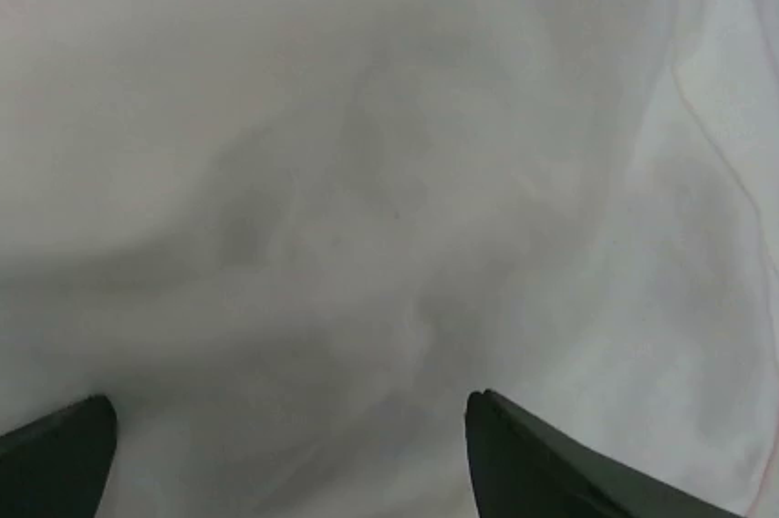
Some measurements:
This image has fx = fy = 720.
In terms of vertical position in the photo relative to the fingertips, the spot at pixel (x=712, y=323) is further up.
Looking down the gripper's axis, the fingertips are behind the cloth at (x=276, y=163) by 1.4 inches.
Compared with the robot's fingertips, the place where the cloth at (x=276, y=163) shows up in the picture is higher.
